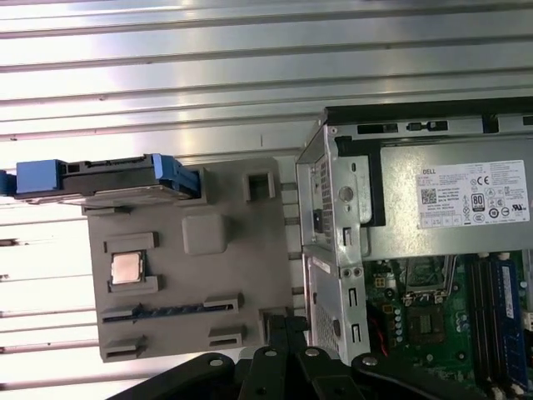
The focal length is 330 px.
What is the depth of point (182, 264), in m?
0.365
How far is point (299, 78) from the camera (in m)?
0.386
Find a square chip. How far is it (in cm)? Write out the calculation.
Location: (425, 320)
Edge pixels: (424, 306), (427, 343)
Span in the image = sqrt((427 - 424)**2 + (343 - 306)**2) = 37 px
Physical span ~ 4.0 cm
Depth = focal length * physical span / span in the image = 330 * 4.0 / 37 = 35.7 cm
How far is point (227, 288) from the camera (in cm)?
36.6
